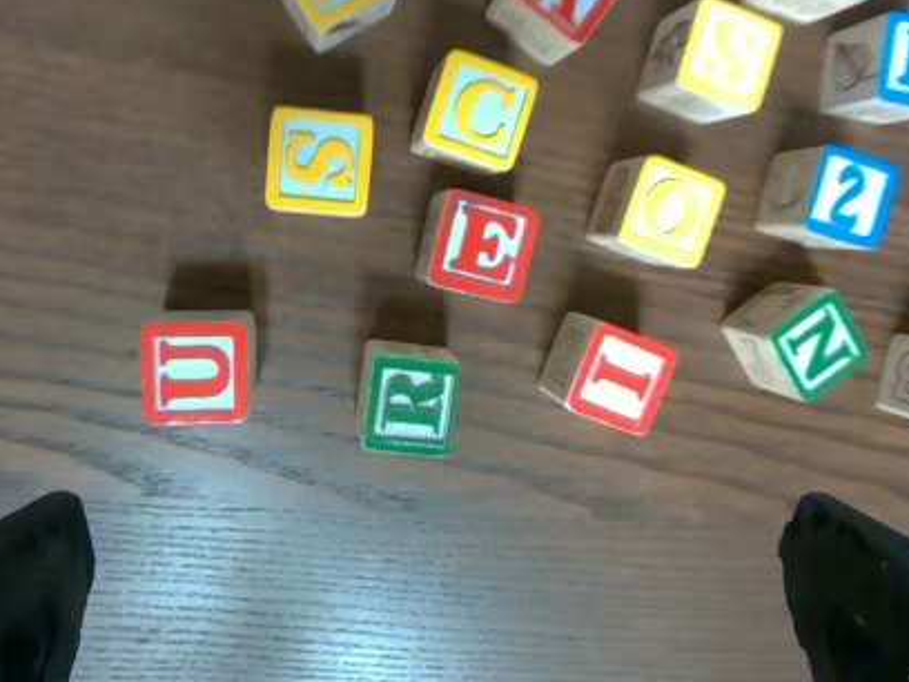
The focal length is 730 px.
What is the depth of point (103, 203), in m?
0.23
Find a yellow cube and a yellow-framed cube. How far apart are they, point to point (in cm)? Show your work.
Yellow cube: pixel (477, 110), depth ≈ 21.9 cm
Yellow-framed cube: pixel (660, 201), depth ≈ 23.1 cm
Offset across the image ≈ 6.5 cm
Depth offset = 23.1 − 21.9 = 1.2 cm
Straight-line distance = √(offset across the image² + depth offset²) = √(6.5² + 1.2²) = 6.6 cm
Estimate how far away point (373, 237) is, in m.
0.25
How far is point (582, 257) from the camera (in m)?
0.26
